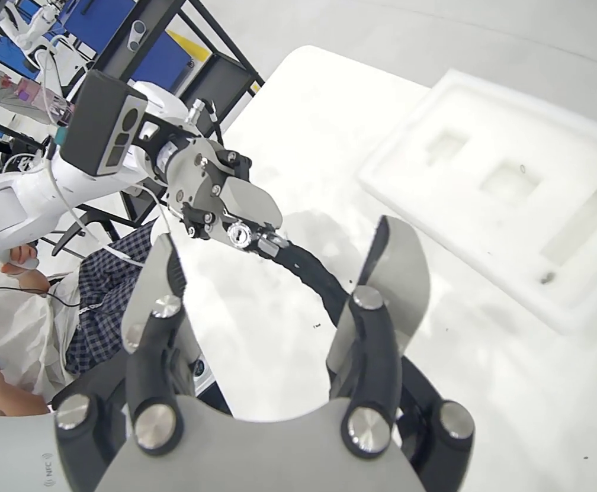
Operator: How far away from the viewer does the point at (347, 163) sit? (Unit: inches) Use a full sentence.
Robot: Relative to the camera, the point at (347, 163) sits at a depth of 19.1 inches.
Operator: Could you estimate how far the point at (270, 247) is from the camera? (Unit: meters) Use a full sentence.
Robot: The camera is separated from the point at (270, 247) by 0.216 meters.
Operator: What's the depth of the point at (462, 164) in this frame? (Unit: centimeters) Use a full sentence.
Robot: The camera is separated from the point at (462, 164) by 37.2 centimeters.
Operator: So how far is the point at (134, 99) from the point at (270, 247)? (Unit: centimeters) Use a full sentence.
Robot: The real-world distance between the point at (134, 99) and the point at (270, 247) is approximately 14.2 centimeters.
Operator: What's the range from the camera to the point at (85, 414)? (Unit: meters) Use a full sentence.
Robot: In this image, the depth of the point at (85, 414) is roughly 0.062 meters.
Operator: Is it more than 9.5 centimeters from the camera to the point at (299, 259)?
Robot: Yes.
